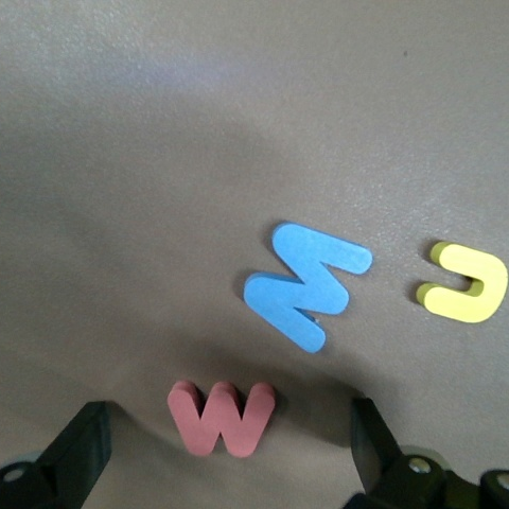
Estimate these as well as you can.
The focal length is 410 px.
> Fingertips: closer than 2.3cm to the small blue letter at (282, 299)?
No
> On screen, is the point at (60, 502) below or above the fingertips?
Below
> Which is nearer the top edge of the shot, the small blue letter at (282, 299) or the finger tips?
The small blue letter at (282, 299)
